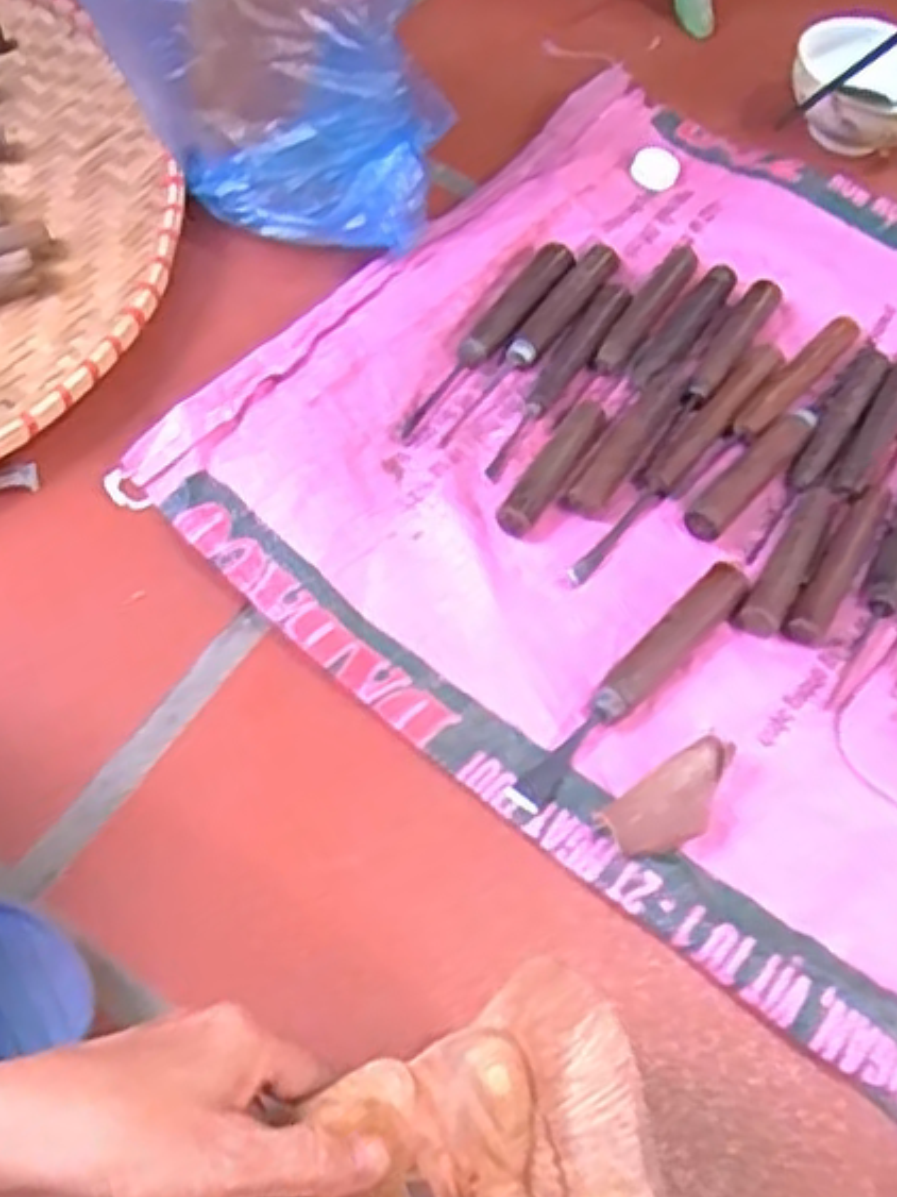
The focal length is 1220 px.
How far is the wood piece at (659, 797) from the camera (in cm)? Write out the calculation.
Opposite edges: (613, 843), (733, 750)
Actual size ≈ 6.8 cm
Size in the image = √((733 − 613)² + (843 − 750)²) = 152 px
Depth = focal length × actual size / size in the image = 1220 × 6.8 / 152 = 54.6 cm
